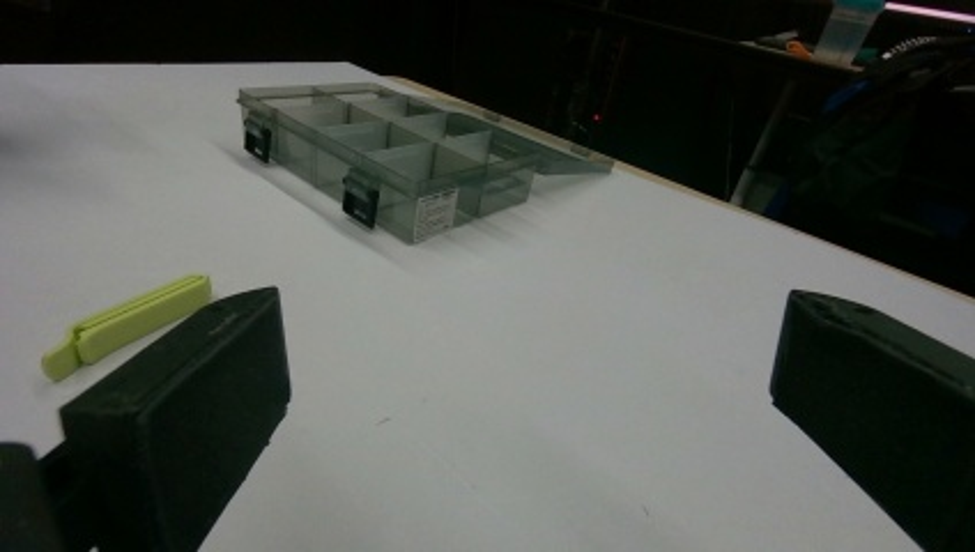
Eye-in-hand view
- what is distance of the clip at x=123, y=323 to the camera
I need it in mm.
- It's 193 mm away.
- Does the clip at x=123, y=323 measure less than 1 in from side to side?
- yep
